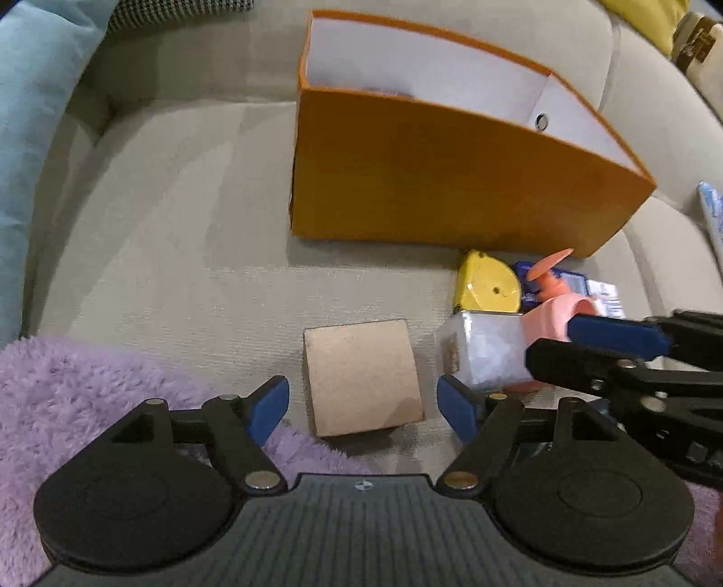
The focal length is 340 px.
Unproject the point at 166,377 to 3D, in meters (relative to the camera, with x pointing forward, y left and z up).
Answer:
(0.193, 0.132, -0.050)

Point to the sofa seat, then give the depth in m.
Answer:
[181, 226], 0.241 m

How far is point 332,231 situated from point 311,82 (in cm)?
20.7

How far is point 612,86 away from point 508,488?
63.0 cm

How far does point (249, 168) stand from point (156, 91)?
0.224 meters

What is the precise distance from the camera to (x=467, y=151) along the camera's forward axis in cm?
16.9

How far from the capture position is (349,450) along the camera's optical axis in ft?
0.658

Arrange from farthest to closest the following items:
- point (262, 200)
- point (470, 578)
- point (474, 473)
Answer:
point (262, 200) → point (474, 473) → point (470, 578)

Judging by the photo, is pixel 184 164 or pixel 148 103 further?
pixel 148 103

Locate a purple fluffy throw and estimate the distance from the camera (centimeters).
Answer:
(82, 398), 16.6 centimeters

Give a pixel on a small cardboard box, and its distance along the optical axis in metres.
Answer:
(363, 377), 0.173 metres

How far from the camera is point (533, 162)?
0.177m

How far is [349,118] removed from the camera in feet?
0.477

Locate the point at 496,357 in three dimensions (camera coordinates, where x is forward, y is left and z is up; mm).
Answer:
(201, -84, -35)

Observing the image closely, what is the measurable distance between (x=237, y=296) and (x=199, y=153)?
16.7 cm

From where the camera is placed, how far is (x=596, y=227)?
0.247 m

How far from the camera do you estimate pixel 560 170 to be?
0.596ft

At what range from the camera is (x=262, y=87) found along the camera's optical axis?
0.339 metres

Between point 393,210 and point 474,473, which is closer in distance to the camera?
point 474,473

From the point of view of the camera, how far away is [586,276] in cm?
30.7
